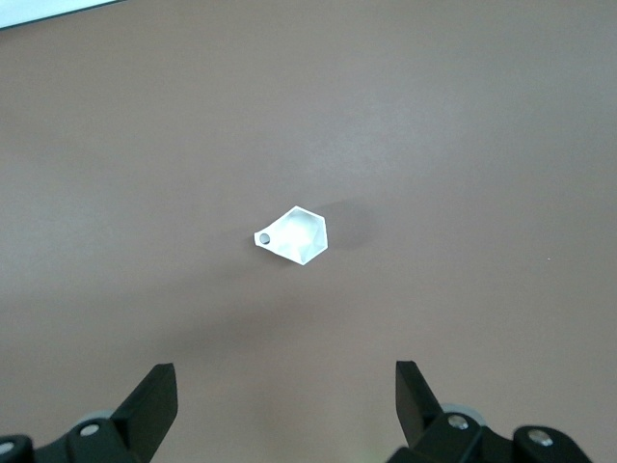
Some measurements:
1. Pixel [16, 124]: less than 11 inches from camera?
no
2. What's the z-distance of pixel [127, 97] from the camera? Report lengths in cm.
63 centimeters
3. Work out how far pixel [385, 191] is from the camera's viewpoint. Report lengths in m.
0.64 meters
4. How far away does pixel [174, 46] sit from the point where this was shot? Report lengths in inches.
25 inches
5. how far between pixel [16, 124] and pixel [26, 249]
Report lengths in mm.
217 millimeters
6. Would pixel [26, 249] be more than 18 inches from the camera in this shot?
yes
